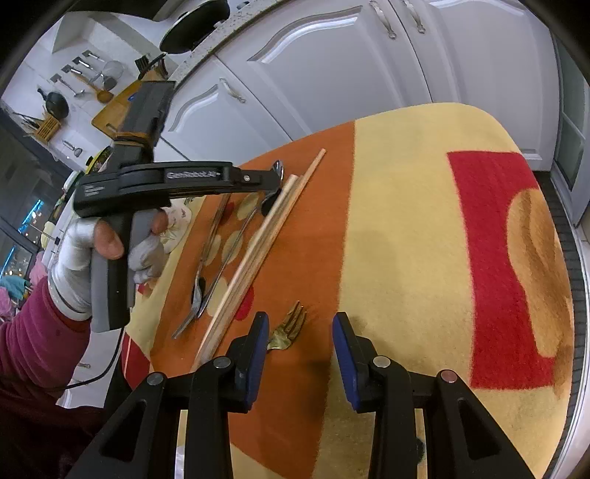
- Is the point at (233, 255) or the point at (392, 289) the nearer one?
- The point at (392, 289).
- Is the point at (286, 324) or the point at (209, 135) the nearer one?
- The point at (286, 324).
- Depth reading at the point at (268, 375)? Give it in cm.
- 14.2 cm.
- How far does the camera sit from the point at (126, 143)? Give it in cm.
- 10.9 cm.
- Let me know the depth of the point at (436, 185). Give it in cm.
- 13.2 cm.
